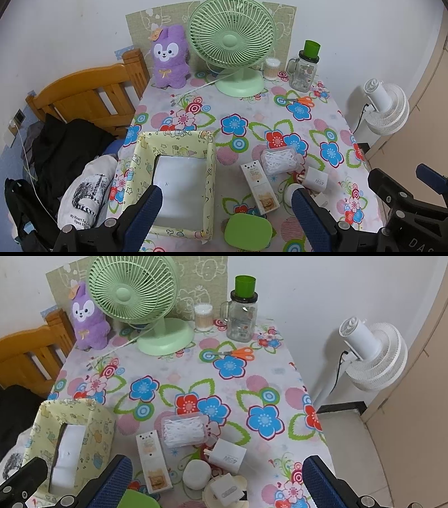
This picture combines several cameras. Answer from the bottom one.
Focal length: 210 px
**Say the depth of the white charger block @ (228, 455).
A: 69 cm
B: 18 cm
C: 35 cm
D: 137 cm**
C

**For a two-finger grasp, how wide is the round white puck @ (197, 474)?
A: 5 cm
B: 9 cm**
A

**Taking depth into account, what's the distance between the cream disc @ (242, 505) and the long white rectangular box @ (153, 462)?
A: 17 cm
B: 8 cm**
A

